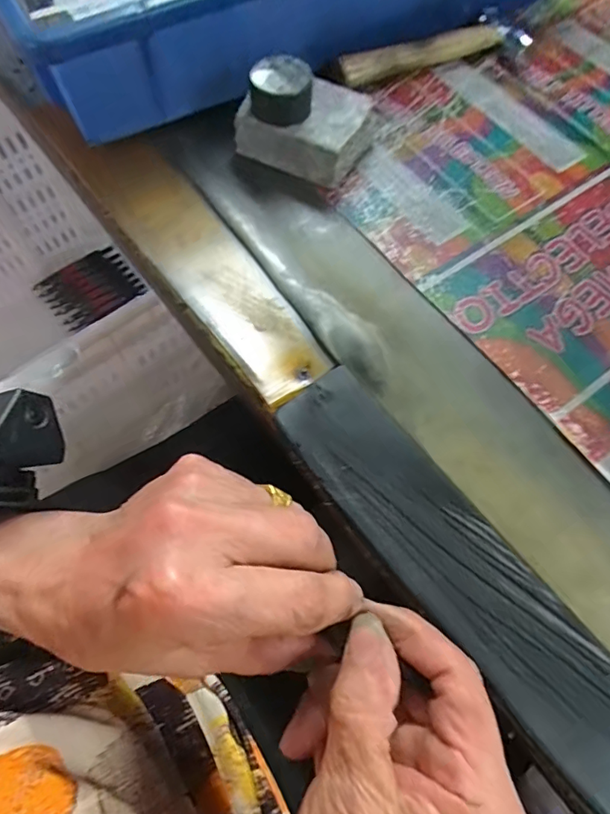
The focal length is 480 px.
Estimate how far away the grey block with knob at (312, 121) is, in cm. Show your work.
Endpoints: (245, 96), (370, 146)
Actual size ≈ 8.6 cm
Apparent size = √((370 − 245)² + (146 − 96)²) = 135 px
Depth = focal length × actual size ÷ apparent size = 480 × 8.6 ÷ 135 = 30.6 cm
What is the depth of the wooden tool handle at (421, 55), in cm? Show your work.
Endpoints: (342, 73), (503, 36)
Actual size ≈ 12.4 cm
Apparent size = √((503 − 342)² + (73 − 36)²) = 165 px
Depth = focal length × actual size ÷ apparent size = 480 × 12.4 ÷ 165 = 36.1 cm
